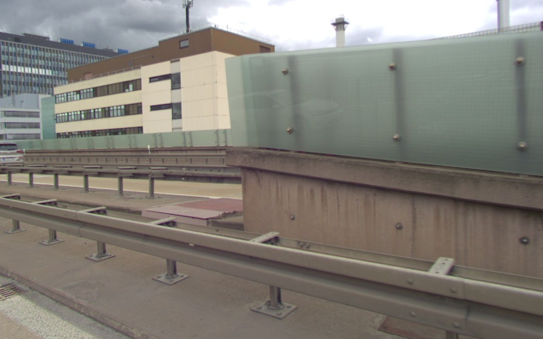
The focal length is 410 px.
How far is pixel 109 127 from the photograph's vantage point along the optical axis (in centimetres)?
7587

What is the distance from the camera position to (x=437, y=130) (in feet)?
11.8

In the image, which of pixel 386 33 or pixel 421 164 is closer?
pixel 421 164

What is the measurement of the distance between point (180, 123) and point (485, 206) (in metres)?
54.1

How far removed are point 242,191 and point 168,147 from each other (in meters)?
19.7

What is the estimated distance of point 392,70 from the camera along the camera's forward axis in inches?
144

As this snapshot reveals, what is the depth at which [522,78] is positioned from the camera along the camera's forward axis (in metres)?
3.22

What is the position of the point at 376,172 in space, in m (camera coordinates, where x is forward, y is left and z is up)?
(3.66, -0.88, -0.02)

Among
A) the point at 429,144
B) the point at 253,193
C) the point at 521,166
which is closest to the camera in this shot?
the point at 521,166

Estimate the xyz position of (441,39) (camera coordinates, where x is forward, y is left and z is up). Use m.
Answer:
(3.46, -1.38, 1.03)

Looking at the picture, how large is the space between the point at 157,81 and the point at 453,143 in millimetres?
57356

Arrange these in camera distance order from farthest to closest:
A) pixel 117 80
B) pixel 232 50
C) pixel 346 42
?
pixel 117 80 > pixel 232 50 > pixel 346 42

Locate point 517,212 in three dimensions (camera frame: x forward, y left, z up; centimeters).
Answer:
(324, -178, -30)

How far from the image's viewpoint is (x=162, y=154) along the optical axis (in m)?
26.4

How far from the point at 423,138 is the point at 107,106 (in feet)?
265

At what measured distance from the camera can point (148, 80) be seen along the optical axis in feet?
190

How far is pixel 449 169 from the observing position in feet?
10.9

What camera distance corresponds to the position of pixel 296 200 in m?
7.78

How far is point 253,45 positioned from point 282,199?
3.46 m

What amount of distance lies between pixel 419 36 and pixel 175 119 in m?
54.4

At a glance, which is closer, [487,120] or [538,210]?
[538,210]

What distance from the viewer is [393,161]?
3593mm

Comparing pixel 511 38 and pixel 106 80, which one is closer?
pixel 511 38
